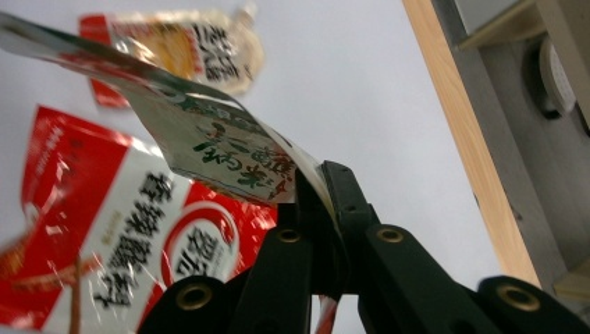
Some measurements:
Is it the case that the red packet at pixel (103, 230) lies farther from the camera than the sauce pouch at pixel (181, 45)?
no

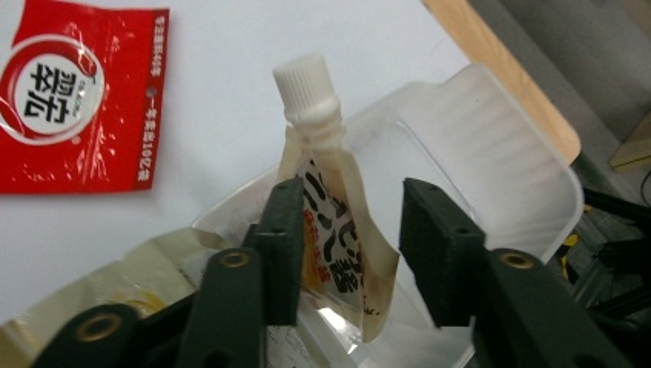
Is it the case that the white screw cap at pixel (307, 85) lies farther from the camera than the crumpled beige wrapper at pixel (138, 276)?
no

